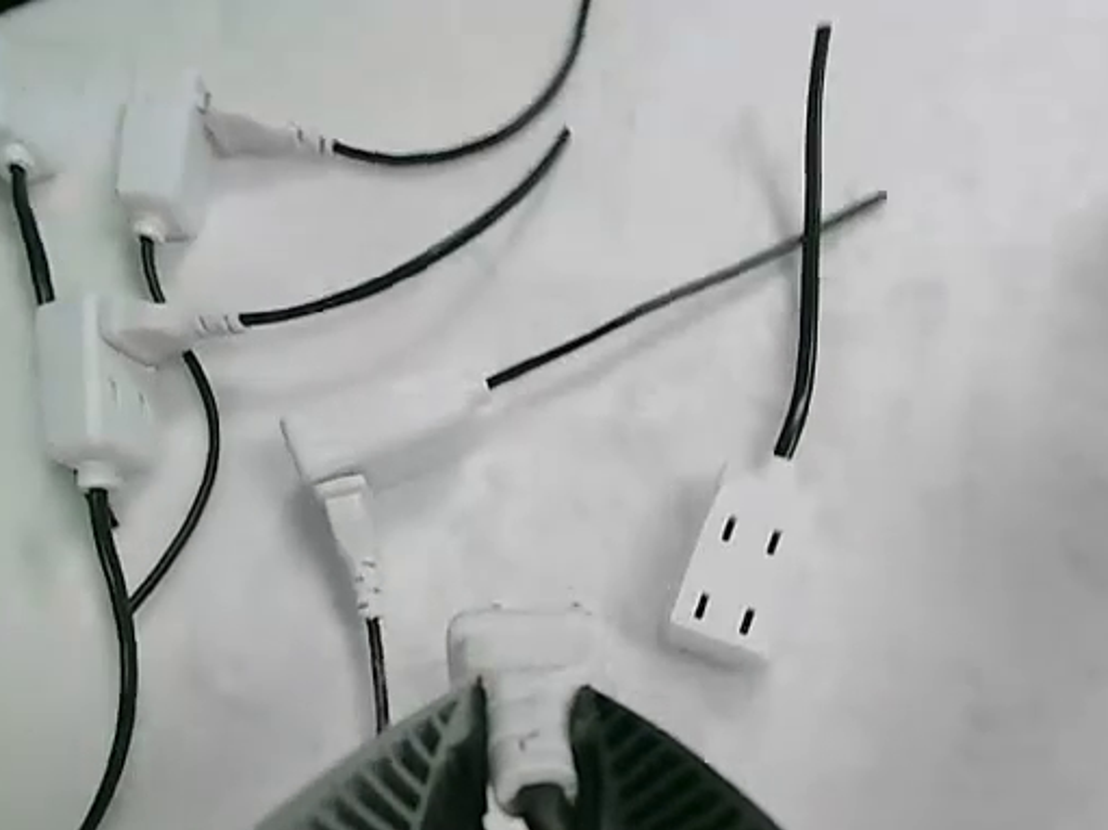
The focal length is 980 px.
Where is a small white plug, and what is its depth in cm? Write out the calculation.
Location: (96, 412)
Endpoints: (83, 297), (104, 487)
Span in pixels = sqrt((104 - 83)^2 + (487 - 297)^2) = 191 px
Real span: about 5.4 cm
Depth = focal length * real span / span in pixels = 980 * 5.4 / 191 = 27.7 cm
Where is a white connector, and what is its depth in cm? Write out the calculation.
Location: (723, 618)
Endpoints: (713, 658), (764, 467)
Span in pixels = sqrt((764 - 713)^2 + (658 - 467)^2) = 198 px
Real span: about 5.2 cm
Depth = focal length * real span / span in pixels = 980 * 5.2 / 198 = 25.7 cm
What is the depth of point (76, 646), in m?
0.28
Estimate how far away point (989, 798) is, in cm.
24.7
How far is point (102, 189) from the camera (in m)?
0.29
